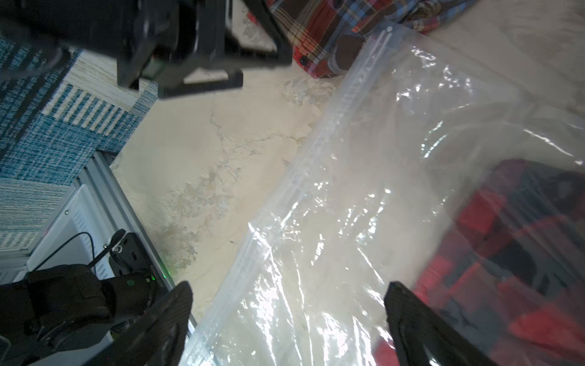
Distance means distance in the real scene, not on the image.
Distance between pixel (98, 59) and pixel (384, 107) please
Approximately 50.3 cm.
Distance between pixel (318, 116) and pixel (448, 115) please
Approximately 15.9 cm.
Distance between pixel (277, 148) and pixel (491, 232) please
Approximately 26.4 cm.
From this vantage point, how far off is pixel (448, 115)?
Approximately 24.7 cm.
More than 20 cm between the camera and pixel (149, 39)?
No.
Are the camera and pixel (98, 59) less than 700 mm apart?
Yes.
